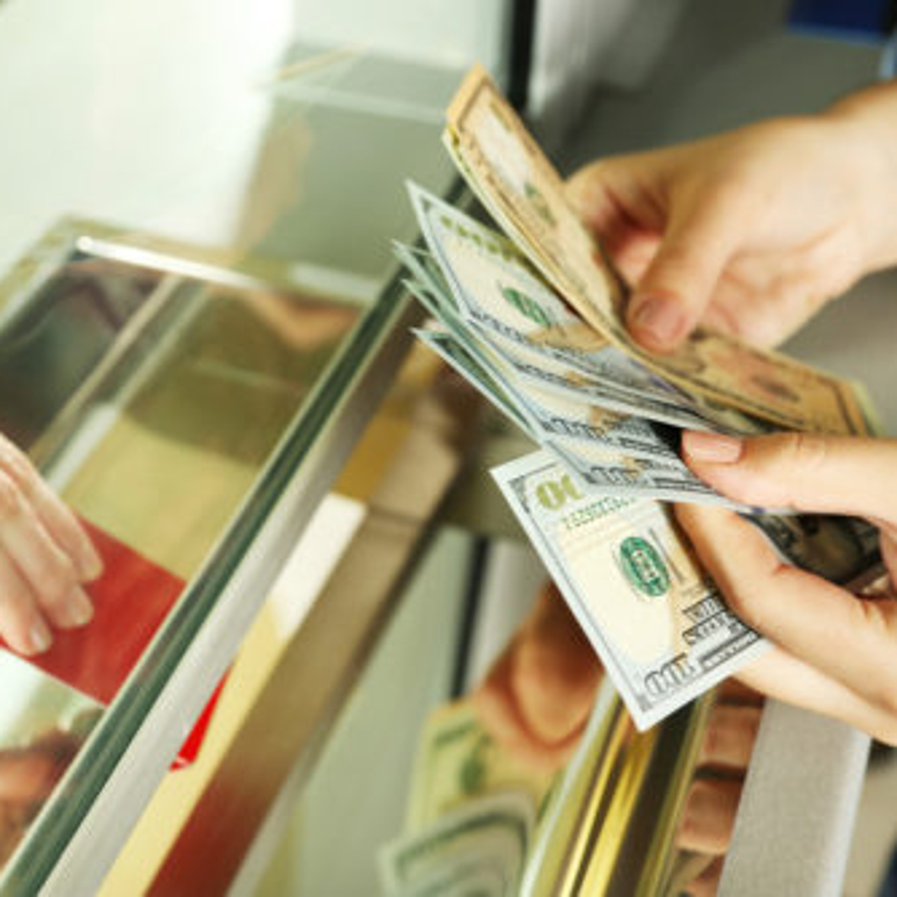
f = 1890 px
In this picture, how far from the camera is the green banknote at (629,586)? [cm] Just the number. 57.6
